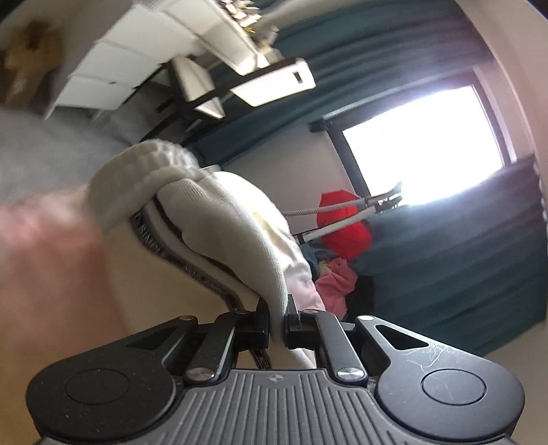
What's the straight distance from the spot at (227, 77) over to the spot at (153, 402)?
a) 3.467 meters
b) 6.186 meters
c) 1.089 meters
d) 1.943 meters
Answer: d
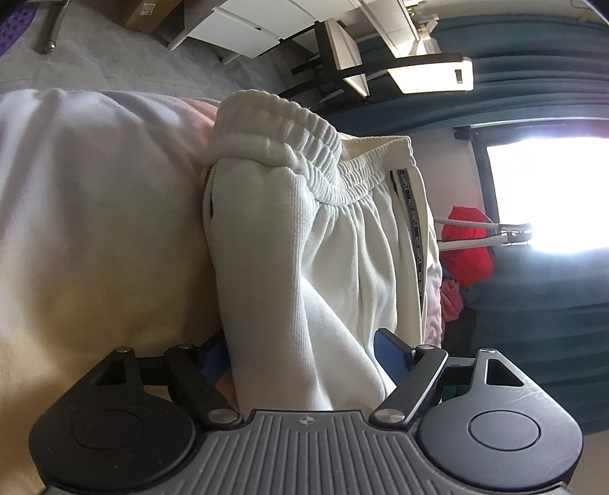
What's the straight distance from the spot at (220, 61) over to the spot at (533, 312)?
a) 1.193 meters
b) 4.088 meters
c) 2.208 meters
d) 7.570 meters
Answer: c
